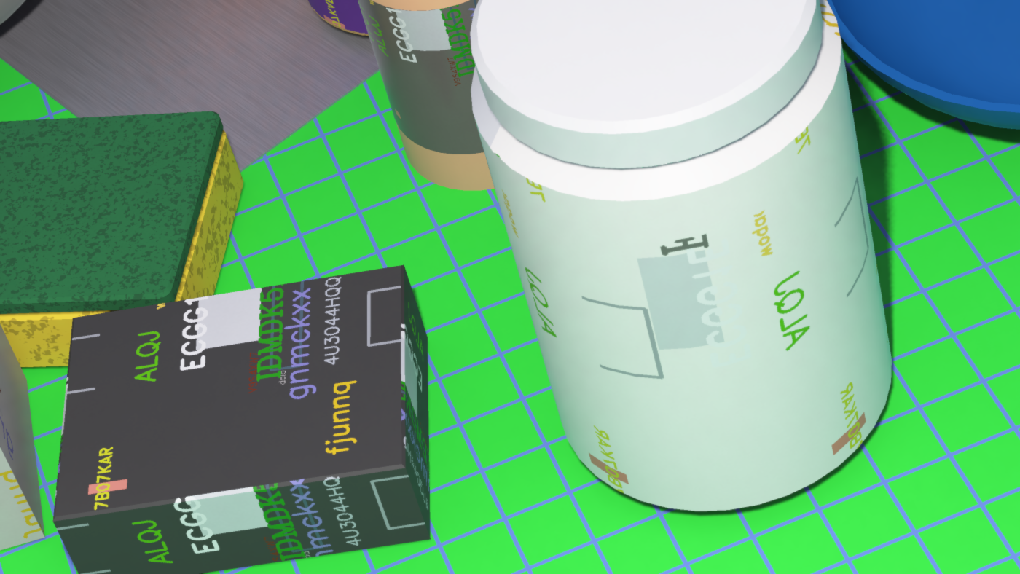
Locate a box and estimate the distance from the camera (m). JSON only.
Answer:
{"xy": [246, 427], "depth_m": 0.785}

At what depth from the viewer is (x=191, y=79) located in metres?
0.931

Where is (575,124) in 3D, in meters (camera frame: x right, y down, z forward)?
(0.015, -0.037, 0.680)

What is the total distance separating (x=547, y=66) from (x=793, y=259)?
7.6cm

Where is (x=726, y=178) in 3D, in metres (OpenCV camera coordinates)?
(0.049, -0.025, 0.685)

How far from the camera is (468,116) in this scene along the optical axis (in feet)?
2.794

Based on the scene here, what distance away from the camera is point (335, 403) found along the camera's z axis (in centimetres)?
78.4

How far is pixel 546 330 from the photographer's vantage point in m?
0.750

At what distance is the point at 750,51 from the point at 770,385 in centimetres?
9.5

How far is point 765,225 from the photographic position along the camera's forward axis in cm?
70.0

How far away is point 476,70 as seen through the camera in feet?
2.383

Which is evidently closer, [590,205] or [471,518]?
[590,205]

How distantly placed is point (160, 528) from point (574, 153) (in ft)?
0.556

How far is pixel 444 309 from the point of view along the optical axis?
84.4 cm

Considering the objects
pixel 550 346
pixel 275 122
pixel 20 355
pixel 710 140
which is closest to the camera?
pixel 710 140

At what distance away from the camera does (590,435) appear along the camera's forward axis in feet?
2.522

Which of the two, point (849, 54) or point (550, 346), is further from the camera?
point (849, 54)
